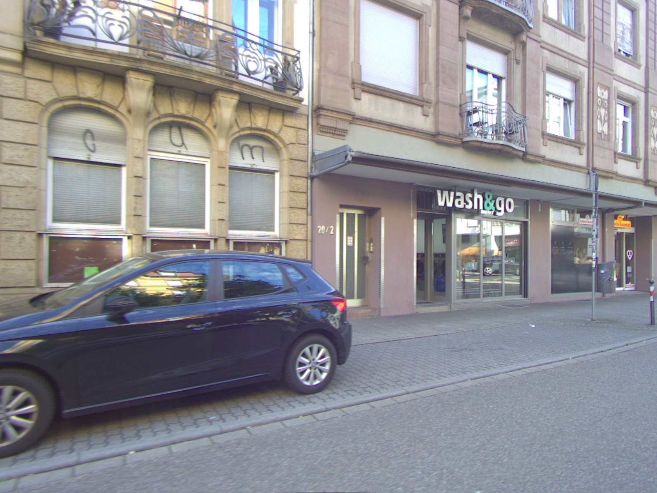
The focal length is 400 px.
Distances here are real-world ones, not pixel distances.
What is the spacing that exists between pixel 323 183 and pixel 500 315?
16.1 feet

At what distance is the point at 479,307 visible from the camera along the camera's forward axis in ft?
33.6

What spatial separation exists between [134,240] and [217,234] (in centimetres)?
139

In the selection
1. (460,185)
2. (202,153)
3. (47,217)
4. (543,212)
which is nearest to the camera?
(47,217)

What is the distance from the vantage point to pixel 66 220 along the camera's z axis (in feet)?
21.4

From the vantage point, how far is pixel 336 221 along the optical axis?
355 inches

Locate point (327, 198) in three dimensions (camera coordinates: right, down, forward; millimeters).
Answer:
(-15, -974, 8465)

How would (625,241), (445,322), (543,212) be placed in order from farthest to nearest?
1. (625,241)
2. (543,212)
3. (445,322)

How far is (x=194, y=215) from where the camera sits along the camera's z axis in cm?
762

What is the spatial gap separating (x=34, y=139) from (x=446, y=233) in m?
8.65

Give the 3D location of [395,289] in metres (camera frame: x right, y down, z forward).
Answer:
(1.55, 0.95, 9.35)

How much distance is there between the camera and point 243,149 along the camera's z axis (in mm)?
8011

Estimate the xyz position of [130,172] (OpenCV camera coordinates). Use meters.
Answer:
(-3.29, -1.18, 6.76)

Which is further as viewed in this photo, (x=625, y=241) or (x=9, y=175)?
(x=625, y=241)

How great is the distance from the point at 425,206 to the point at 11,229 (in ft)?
26.7

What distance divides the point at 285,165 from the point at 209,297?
194 inches

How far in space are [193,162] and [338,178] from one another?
293 centimetres

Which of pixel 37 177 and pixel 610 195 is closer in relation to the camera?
pixel 37 177

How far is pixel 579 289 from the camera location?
43.5 feet

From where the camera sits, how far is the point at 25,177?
6.05 metres

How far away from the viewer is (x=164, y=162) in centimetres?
740

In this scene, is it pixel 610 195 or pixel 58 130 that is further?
pixel 610 195

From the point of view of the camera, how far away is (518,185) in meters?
10.2
